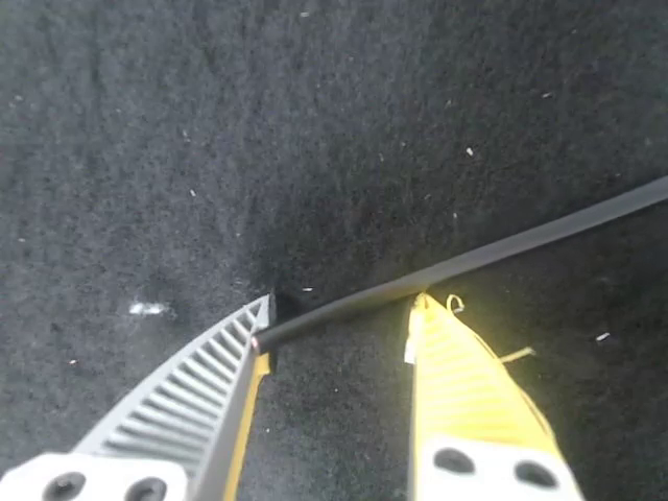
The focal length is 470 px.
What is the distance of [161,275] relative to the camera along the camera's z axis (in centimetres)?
12.2

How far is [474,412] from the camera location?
0.083 metres

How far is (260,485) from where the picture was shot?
0.455 ft

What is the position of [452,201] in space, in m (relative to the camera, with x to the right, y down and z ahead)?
(0.032, -0.010, 0.116)

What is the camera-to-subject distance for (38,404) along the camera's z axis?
0.133 metres

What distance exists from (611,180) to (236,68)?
9.2 cm

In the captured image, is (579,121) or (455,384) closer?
(455,384)

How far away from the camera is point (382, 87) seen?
0.109 meters

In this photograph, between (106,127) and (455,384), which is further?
(106,127)

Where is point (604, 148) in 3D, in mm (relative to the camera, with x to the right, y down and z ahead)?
(66, -22, 112)

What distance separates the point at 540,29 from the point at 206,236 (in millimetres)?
90

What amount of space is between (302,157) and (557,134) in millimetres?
60

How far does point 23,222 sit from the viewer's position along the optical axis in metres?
0.119

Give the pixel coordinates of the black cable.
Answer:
(522, 245)

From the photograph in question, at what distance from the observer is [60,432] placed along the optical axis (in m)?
0.134

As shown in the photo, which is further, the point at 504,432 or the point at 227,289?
the point at 227,289

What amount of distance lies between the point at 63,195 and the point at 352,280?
0.074 meters

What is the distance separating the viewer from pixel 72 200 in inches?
4.62
